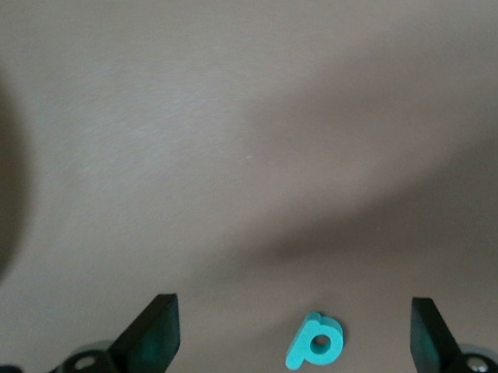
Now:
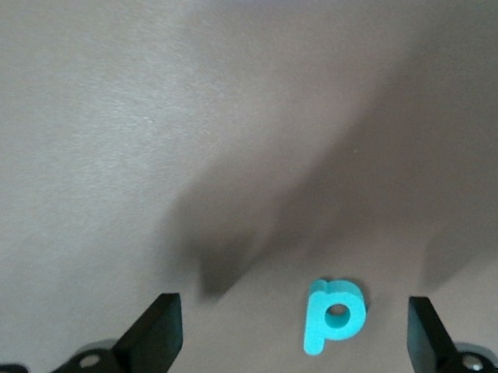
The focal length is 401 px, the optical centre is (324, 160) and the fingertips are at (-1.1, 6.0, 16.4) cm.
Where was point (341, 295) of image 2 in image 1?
[329, 329]
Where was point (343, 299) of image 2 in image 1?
[329, 332]
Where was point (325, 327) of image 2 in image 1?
[308, 350]
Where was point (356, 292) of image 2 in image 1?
[340, 330]
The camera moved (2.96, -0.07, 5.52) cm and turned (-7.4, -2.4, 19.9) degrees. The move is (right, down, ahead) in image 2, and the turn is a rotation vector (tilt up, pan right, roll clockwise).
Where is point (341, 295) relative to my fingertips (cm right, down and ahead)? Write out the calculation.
Match in image 1: (329, 329)
Lens distortion: small
Corrected for the turn = (329, 329) rotated by (7.4, 2.4, -19.9) degrees = (391, 258)
Disparity in x = 391 - 341 = 50 px
Pixels from centre = 391 - 324 = 67 px
Depth = (focal length · move right - pixels from centre · move ahead) / disparity = (401 · 2.96 - 67 · 5.52) / 50 = (1186.96 - 369.84) / 50 = 817.12 / 50 = 16.3 cm
Right of the camera = (x - centre x) · depth / focal length = (341 - 324) · 16.3 / 401 = 0.7 cm
Down from the camera = (y - centre y) · depth / focal length = (295 - 160) · 16.3 / 401 = 5.5 cm
From the fingertips = (right, down, depth) - fingertips = (0.7, 5.5, 16.3) - (-1.1, 6.0, 16.4) = (1.8, -0.5, -0.1) cm
Between the fingers? yes
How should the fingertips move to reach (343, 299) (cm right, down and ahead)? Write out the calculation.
Match in image 1: (329, 332)
Lens distortion: small
Corrected for the turn = (329, 332) rotated by (7.4, 2.4, -19.9) degrees = (392, 261)
Disparity in x = 392 - 343 = 49 px
Pixels from centre = 392 - 324 = 68 px
Depth = (focal length · move right - pixels from centre · move ahead) / disparity = (401 · 2.96 - 68 · 5.52) / 49 = (1186.96 - 375.36) / 49 = 811.6 / 49 = 16.6 cm
Right of the camera = (x - centre x) · depth / focal length = (343 - 324) · 16.6 / 401 = 0.8 cm
Down from the camera = (y - centre y) · depth / focal length = (299 - 160) · 16.6 / 401 = 5.8 cm
From the fingertips = (right, down, depth) - fingertips = (0.8, 5.8, 16.6) - (-1.1, 6.0, 16.4) = (1.9, -0.2, 0.2) cm
Between the fingers? yes
